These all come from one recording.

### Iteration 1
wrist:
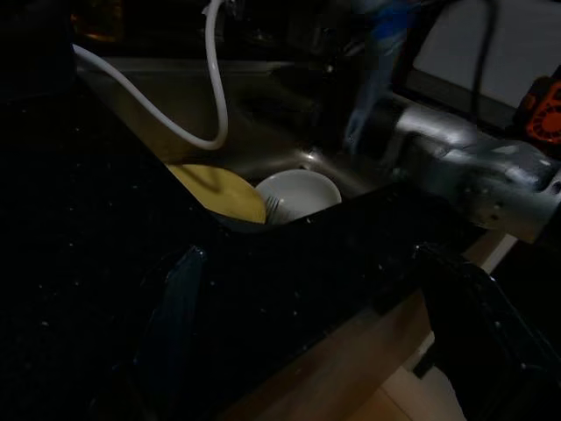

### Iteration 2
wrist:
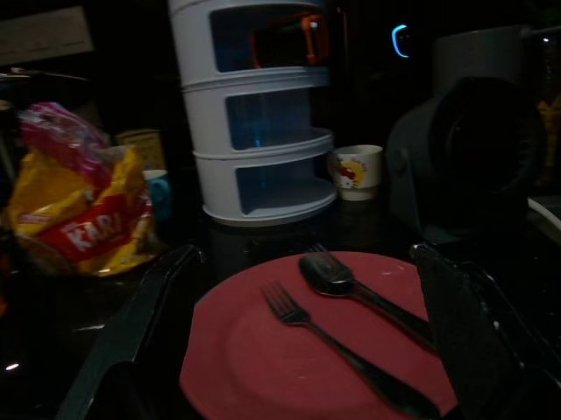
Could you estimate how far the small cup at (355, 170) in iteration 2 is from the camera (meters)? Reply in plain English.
Approximately 0.581 meters.
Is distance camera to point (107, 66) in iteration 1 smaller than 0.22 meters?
No
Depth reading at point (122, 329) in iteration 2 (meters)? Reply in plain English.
I'd estimate 0.070 meters.
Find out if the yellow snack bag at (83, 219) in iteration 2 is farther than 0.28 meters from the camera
Yes
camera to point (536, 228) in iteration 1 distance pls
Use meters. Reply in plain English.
The camera is 0.230 meters from point (536, 228) in iteration 1.
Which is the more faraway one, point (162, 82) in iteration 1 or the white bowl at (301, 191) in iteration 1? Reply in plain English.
My answer is the white bowl at (301, 191) in iteration 1.
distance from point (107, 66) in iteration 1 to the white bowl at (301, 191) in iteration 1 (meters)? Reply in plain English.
They're about 0.335 meters apart.
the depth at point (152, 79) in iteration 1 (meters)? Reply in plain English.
Maybe 0.476 meters.
